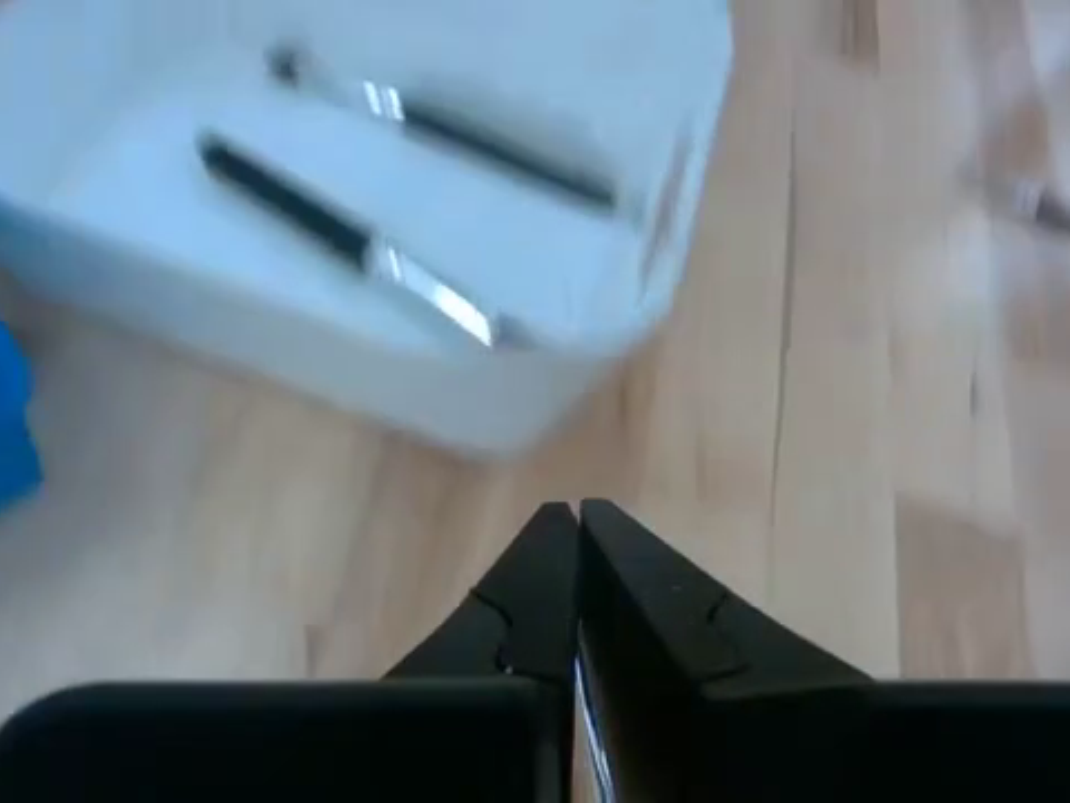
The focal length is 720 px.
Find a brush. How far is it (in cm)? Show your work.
Pixel: (297, 70)
Edge pixels: (267, 56), (617, 203)
Size in the image = sqrt((617 - 267)^2 + (203 - 56)^2) = 380 px
Actual size ≈ 13.9 cm
Distance from the camera = focal length * actual size / size in the image = 720 * 13.9 / 380 = 26.3 cm
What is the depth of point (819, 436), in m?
0.245
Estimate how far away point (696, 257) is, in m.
0.271
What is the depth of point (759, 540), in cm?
22.4
